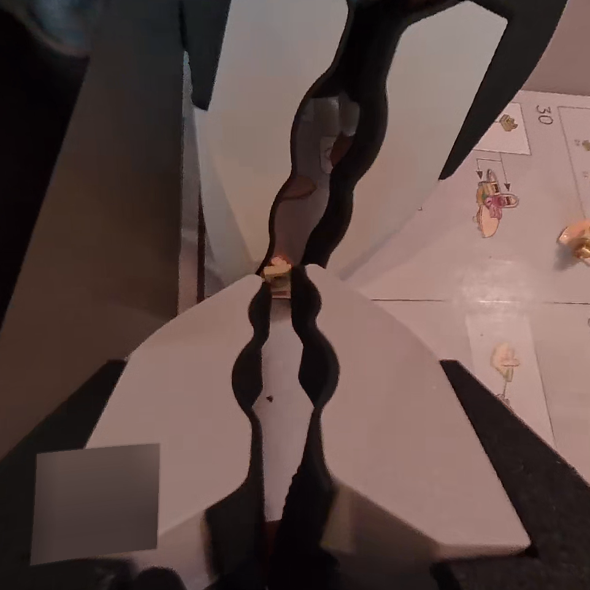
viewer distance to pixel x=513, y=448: 0.076 m
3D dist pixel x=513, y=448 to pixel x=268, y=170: 0.085 m
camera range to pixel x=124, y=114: 0.178 m
